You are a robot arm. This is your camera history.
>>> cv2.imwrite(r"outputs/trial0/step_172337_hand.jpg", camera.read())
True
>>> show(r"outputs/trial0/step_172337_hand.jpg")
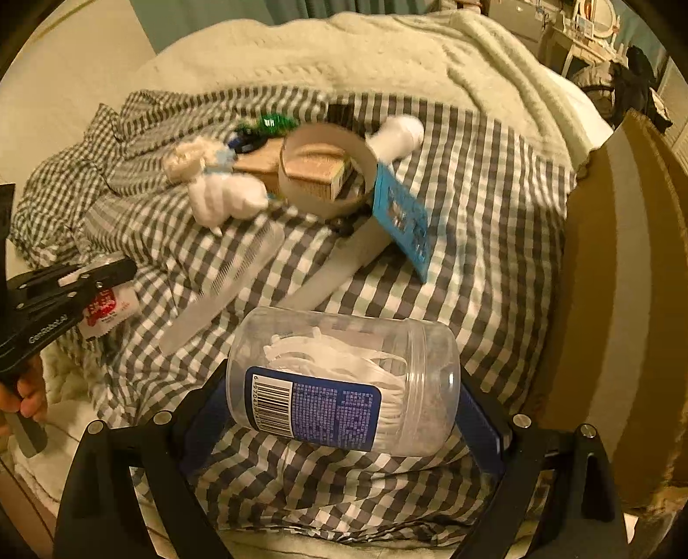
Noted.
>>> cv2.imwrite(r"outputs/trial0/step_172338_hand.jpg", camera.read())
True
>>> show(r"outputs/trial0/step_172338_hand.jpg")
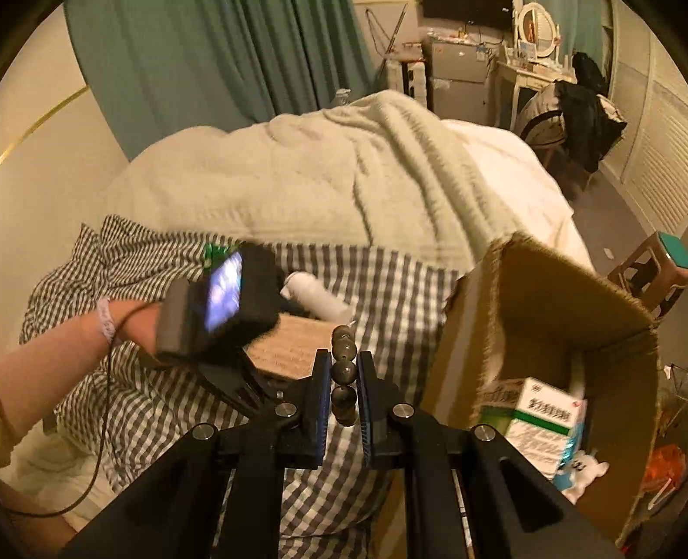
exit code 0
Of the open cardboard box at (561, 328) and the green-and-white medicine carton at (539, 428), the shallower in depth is the green-and-white medicine carton.
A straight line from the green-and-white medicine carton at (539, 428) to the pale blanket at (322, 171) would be 526 millimetres long.
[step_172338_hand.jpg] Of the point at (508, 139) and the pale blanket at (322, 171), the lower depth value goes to the pale blanket at (322, 171).
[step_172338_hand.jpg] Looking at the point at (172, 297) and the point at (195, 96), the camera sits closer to the point at (172, 297).
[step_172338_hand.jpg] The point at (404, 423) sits 71 millimetres from the camera.
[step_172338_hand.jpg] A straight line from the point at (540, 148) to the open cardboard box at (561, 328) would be 1677 millimetres long.
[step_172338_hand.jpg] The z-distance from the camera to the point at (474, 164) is 436 millimetres.
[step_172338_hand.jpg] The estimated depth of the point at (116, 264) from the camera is 491 millimetres.
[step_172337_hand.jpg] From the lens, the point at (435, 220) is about 224 millimetres away.
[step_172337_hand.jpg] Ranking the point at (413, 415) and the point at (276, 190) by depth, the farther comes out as the point at (276, 190).
